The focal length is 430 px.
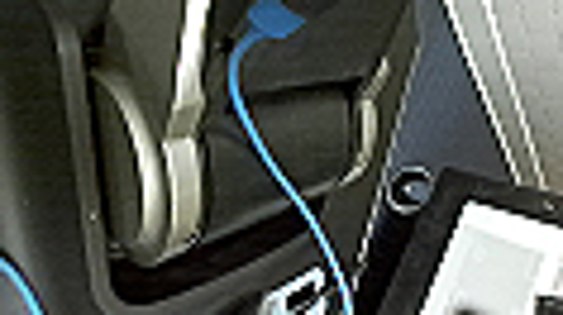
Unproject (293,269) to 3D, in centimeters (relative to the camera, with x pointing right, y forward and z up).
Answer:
(1.2, 40.3, -10.5)

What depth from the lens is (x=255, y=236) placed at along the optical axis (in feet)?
1.204

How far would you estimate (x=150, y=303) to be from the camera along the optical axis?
0.935 feet

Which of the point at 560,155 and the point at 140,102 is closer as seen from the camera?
the point at 140,102

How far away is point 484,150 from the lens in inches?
60.01

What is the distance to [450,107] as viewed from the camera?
1.271 meters

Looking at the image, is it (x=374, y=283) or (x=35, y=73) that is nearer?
(x=35, y=73)

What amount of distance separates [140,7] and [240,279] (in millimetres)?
211

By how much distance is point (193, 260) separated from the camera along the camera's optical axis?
1.099 feet

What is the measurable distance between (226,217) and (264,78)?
0.266 ft

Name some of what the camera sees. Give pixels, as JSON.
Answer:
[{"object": "blue cable", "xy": [269, 159]}]

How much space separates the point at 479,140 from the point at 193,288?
1416mm

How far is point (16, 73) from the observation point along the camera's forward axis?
0.235m

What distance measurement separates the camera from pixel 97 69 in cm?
23.3

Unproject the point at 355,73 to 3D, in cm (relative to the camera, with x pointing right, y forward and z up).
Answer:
(4.6, 25.7, 5.1)

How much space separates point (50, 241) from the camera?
0.258 metres

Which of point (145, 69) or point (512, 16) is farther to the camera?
point (512, 16)

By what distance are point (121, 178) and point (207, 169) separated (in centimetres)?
4.7
